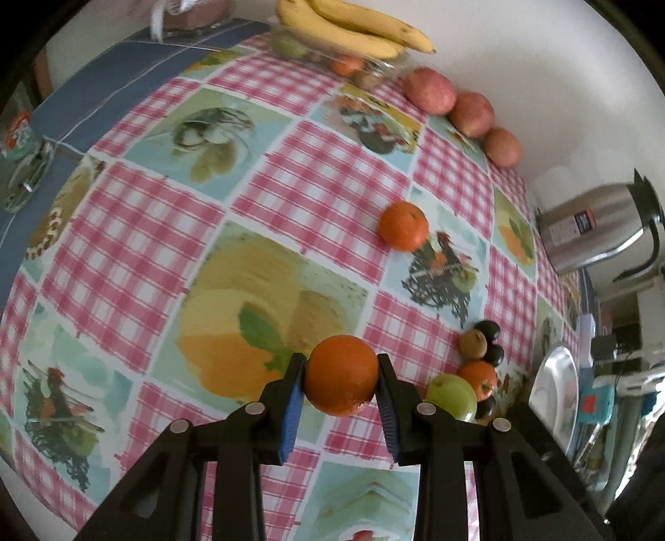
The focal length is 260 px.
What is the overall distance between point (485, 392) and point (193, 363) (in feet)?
0.710

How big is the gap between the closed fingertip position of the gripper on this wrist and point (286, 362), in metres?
0.039

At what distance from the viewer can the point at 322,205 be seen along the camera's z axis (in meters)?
0.186

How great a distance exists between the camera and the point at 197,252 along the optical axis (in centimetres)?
14.5

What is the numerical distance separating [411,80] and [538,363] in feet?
1.386

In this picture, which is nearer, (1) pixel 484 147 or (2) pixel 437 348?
(2) pixel 437 348

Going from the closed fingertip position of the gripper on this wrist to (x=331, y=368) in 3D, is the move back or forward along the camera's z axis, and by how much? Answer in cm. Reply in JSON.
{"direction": "back", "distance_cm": 3.3}

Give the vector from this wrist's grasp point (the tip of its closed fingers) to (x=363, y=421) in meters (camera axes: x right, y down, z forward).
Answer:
(0.018, 0.054, 0.029)

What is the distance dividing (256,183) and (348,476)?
22.1 cm

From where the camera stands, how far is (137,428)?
0.104 meters

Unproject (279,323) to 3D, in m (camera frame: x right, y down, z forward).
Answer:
(-0.036, 0.019, 0.156)

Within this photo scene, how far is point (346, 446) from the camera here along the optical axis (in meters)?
0.150

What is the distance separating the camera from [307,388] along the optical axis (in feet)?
0.330

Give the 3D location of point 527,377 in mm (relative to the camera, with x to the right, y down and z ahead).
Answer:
(237, 105, 240)

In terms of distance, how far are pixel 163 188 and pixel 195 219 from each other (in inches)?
1.60

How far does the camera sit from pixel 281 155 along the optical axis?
18.3 centimetres

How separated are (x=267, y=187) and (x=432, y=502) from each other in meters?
0.196

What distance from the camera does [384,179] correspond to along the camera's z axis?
0.707 feet

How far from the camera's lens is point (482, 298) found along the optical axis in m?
0.230

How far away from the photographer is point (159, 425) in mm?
111

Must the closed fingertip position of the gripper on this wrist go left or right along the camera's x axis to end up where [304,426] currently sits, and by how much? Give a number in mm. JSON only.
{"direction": "left", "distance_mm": 20}

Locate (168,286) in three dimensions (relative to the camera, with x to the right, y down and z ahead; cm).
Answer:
(-10.5, -0.4, 13.4)

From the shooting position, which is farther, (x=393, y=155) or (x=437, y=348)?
(x=393, y=155)

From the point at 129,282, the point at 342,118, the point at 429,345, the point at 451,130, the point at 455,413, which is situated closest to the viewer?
the point at 129,282

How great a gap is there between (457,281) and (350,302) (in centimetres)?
11.4

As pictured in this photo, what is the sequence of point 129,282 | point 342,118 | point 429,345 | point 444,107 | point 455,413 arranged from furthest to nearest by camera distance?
point 444,107 → point 342,118 → point 429,345 → point 455,413 → point 129,282

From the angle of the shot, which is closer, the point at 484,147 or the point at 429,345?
the point at 429,345
